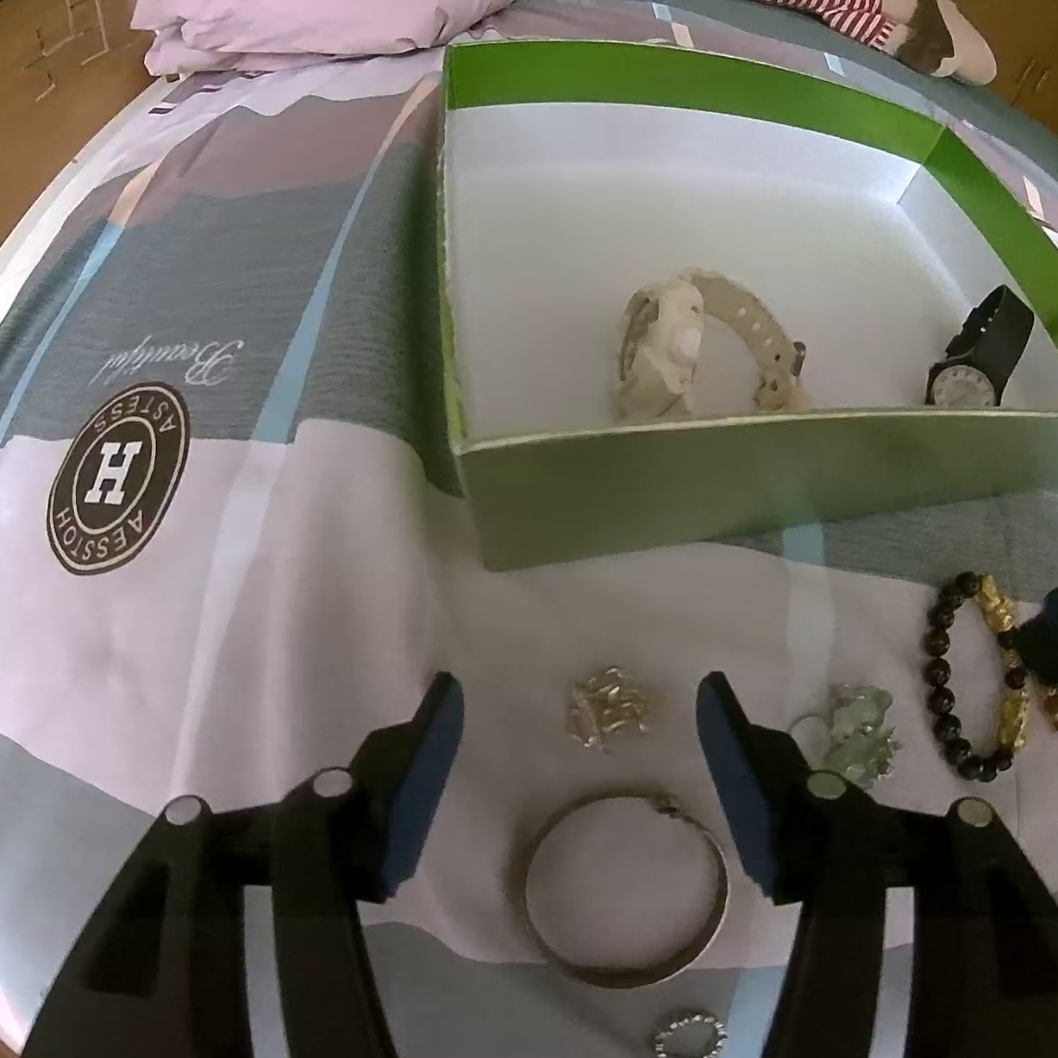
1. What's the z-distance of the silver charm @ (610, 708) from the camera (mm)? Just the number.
141
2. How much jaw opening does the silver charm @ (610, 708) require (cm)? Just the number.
2.4
